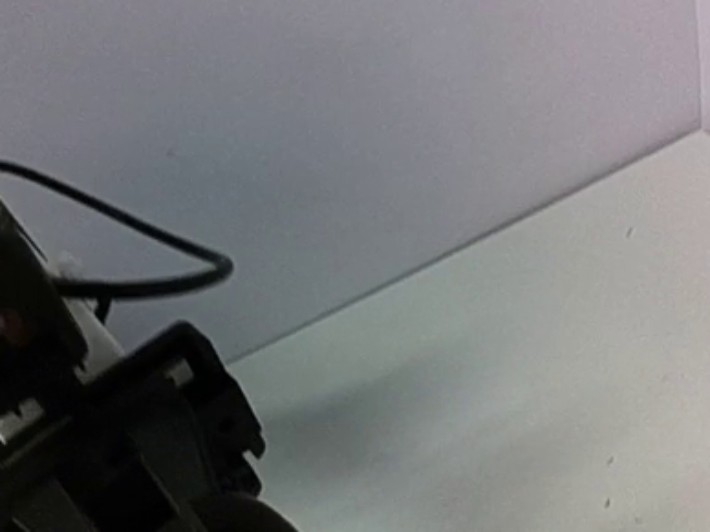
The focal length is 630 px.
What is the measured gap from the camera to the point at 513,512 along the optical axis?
420 millimetres

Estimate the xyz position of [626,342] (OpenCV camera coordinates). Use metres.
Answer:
(0.232, 0.062, 0.500)

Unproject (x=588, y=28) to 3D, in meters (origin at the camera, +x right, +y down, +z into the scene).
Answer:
(0.233, -0.238, 0.570)

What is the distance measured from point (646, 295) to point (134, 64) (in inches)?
18.74

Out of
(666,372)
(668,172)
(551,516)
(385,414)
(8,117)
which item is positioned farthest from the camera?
(668,172)

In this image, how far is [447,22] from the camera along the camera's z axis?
0.522m

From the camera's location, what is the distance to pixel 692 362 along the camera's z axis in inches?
18.13

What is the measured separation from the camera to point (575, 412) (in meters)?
0.466

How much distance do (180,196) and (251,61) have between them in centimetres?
13.1

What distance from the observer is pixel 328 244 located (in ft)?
1.964

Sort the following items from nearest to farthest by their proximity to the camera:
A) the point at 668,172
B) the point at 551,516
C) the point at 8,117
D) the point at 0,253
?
the point at 0,253 → the point at 551,516 → the point at 8,117 → the point at 668,172

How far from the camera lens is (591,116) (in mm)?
628

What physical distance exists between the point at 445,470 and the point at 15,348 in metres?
0.387

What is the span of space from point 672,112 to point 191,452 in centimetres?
69.0

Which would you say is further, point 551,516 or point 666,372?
point 666,372

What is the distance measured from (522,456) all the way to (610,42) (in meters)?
0.420

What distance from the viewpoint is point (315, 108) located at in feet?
1.719

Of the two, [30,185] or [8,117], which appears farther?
[30,185]

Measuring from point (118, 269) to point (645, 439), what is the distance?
0.461m

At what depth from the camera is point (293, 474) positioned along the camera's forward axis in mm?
504

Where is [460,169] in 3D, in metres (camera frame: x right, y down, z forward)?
(0.103, -0.095, 0.605)

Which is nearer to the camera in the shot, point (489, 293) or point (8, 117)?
point (8, 117)

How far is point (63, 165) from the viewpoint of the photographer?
0.471m
